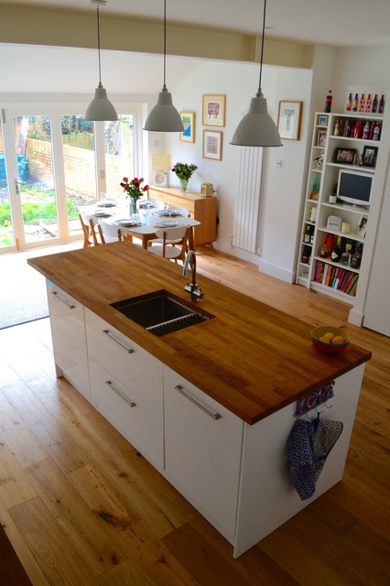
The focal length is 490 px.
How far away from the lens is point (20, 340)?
176 inches

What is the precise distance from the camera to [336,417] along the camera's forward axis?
259 cm

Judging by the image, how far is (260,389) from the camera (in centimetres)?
215

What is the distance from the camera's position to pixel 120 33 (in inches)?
154

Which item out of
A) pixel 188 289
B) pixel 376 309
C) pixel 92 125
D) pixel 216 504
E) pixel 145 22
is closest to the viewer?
pixel 216 504

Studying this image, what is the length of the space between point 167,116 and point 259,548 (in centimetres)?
271

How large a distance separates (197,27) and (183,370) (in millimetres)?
3213

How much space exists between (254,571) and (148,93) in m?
6.44

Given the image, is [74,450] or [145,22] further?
[145,22]

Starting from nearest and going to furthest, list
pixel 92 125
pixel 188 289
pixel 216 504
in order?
pixel 216 504 < pixel 188 289 < pixel 92 125

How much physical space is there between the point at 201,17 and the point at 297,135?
209cm

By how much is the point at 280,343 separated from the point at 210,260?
420 centimetres

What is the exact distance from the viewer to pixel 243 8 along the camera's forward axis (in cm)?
323

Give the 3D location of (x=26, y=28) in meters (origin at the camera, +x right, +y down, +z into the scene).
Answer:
(-1.22, -1.90, 3.54)

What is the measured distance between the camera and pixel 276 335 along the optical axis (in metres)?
2.63

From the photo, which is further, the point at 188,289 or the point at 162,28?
the point at 162,28

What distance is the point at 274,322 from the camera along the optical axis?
2781 millimetres

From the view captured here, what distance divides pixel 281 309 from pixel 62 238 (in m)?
3.61

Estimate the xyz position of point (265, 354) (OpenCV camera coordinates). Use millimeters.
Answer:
(347, 307, 2436)

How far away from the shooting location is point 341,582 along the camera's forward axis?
91.0 inches

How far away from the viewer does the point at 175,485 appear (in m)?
2.79

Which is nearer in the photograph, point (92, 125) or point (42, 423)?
point (42, 423)

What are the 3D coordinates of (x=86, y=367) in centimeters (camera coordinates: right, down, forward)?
(-74, 51, 335)
